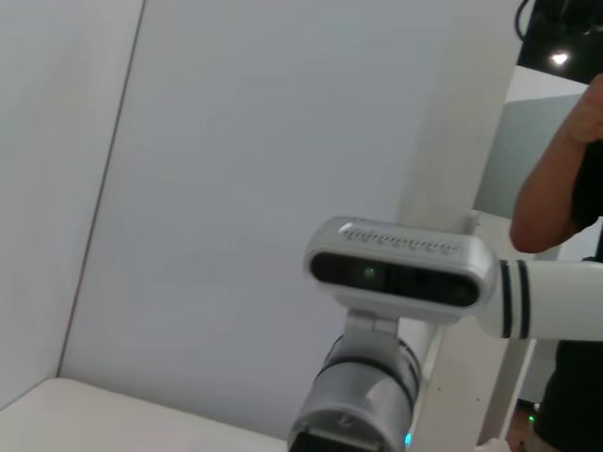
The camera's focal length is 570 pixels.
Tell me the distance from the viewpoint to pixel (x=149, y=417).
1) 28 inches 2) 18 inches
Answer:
1
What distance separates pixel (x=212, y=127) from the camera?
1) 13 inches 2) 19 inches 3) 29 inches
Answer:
3
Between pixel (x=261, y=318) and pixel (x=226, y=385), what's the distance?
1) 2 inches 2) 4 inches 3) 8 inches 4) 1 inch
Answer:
2
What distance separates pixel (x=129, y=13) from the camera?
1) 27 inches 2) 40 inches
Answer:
1
